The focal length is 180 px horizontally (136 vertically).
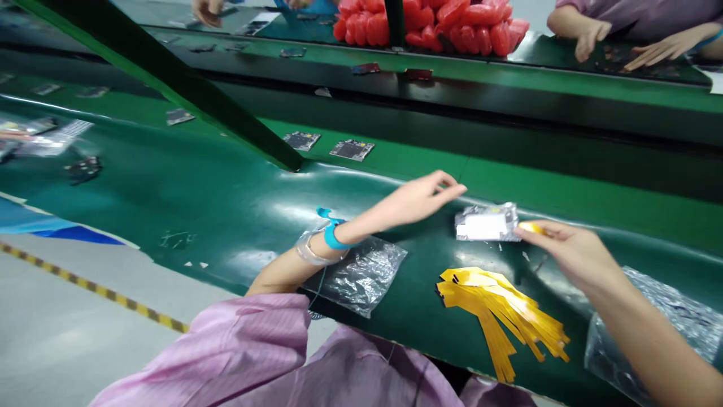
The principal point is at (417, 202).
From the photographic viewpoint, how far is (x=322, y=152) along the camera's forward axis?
0.434m

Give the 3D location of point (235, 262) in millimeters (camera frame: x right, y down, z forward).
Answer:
(-346, 152, 335)

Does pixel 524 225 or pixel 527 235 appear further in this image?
pixel 524 225

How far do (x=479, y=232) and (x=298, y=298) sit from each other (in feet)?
0.897

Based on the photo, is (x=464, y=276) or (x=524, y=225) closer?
(x=524, y=225)

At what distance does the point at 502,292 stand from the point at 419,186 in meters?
0.263

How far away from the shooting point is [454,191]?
0.247 meters

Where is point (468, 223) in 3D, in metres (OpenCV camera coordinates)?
(0.083, 0.045, 0.289)

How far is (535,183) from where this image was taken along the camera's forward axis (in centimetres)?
38.2

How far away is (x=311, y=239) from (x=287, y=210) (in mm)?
181

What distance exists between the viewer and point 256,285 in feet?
0.815

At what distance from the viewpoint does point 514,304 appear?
0.900ft

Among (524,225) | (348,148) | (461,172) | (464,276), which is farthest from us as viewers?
(348,148)

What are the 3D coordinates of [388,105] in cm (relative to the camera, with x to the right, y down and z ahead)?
(-8.2, -36.3, 49.8)

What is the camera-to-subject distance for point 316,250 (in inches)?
9.25

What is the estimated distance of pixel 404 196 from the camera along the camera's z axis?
229mm

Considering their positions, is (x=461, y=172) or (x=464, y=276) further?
(x=461, y=172)

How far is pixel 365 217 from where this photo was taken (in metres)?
0.222

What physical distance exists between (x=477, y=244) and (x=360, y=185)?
27.9 cm

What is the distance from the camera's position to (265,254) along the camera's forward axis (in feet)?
1.104

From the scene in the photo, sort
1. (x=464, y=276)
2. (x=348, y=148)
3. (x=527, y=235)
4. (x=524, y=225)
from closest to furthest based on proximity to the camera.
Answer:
(x=527, y=235), (x=524, y=225), (x=464, y=276), (x=348, y=148)

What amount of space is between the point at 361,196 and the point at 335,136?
0.252m

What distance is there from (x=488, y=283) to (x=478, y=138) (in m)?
0.404
